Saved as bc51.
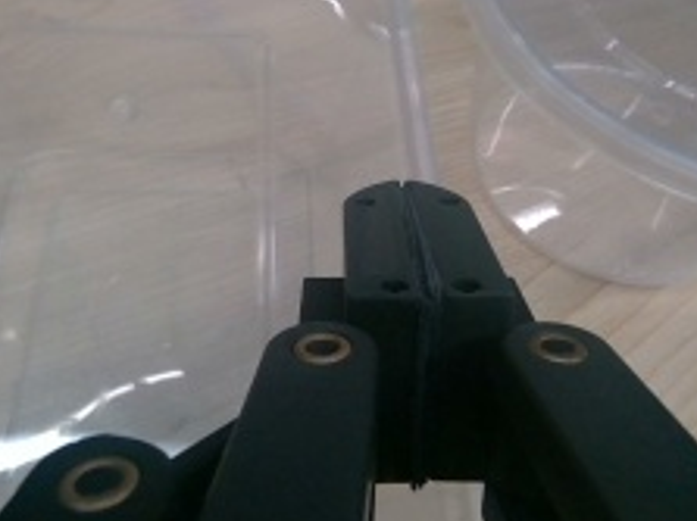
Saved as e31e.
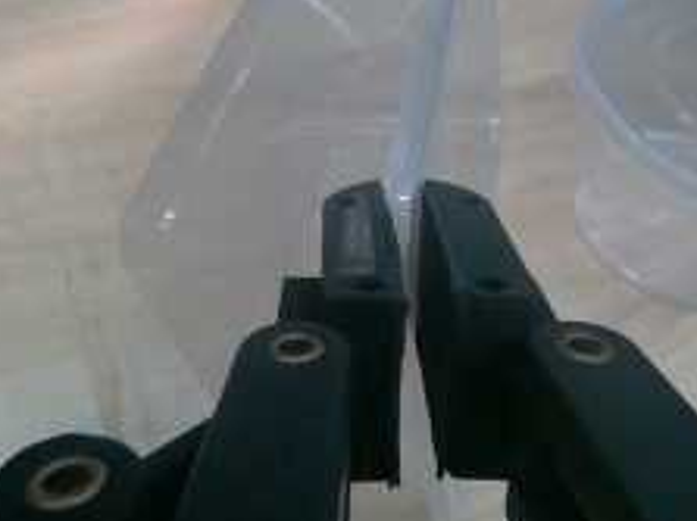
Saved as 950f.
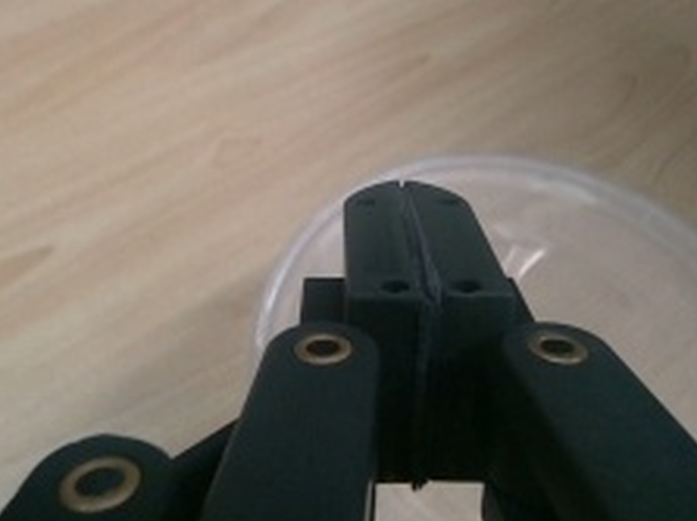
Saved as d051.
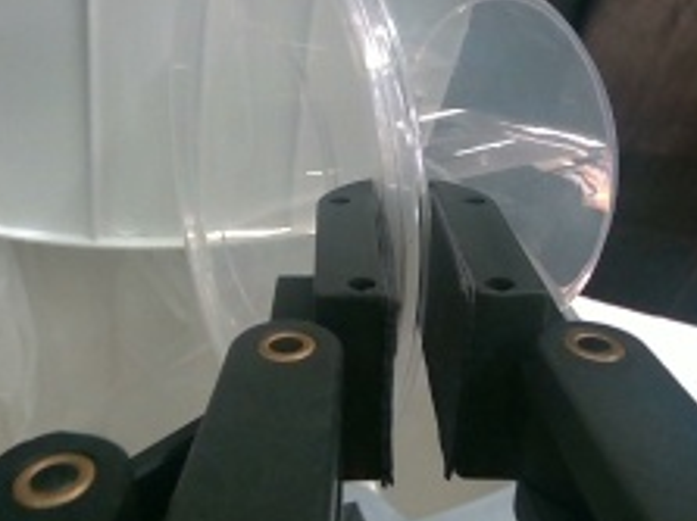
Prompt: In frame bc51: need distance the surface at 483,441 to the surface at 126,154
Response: around 0.146 m

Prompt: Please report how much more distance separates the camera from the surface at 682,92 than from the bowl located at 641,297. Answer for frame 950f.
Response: around 0.068 m

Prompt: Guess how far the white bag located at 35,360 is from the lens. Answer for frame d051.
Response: around 0.249 m

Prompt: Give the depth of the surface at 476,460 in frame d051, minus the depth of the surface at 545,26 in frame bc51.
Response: -0.070 m

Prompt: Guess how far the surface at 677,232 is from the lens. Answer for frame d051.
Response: around 1.236 m

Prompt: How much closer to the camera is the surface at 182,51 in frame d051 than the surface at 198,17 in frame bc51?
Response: 0.032 m

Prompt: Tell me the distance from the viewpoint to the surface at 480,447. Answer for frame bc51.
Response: around 0.084 m

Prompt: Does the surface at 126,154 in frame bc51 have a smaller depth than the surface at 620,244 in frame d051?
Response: yes

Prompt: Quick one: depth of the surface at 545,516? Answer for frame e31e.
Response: around 0.073 m

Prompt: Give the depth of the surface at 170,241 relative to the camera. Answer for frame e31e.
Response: around 0.240 m

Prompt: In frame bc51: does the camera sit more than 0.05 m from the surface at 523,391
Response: yes

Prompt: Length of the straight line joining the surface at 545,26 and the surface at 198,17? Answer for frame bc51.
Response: around 0.123 m

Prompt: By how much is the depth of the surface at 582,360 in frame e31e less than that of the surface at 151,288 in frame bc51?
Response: 0.104 m

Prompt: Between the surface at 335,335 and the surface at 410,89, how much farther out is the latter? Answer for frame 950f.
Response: around 0.205 m

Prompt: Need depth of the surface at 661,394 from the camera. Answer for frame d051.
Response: around 0.066 m

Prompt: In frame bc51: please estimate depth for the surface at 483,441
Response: around 0.084 m

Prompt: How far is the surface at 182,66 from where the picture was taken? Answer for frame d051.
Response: around 0.196 m

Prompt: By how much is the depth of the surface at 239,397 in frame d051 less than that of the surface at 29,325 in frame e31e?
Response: 0.153 m

